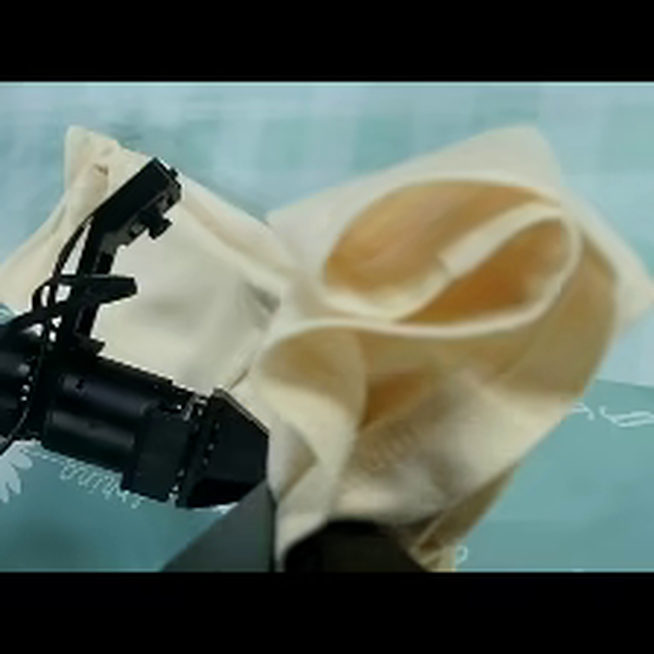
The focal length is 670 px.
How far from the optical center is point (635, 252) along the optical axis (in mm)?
363

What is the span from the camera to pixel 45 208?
591 mm

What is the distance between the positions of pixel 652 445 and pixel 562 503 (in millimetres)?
55

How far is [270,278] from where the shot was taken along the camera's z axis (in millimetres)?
465

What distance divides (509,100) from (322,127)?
0.125 metres

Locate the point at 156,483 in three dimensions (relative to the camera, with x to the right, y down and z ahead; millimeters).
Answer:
(-66, 62, 347)

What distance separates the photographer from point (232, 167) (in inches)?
19.64

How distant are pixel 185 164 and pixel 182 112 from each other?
0.044 metres

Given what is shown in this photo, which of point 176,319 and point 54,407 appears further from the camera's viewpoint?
point 176,319

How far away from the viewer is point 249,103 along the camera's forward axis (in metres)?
0.496

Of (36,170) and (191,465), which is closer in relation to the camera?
(191,465)

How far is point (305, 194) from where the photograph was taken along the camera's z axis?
1.530 ft

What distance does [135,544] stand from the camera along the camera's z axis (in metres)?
0.510

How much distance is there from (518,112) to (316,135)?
0.441 feet

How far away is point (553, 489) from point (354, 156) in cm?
24.6

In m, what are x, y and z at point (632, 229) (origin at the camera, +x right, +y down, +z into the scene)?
(0.189, -0.073, 0.364)

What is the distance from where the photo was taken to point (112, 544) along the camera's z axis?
522 mm

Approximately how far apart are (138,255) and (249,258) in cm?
10.1

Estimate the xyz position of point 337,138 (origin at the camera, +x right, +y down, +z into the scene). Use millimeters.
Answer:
(37, -155, 458)

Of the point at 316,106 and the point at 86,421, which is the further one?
the point at 316,106

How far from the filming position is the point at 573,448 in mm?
366
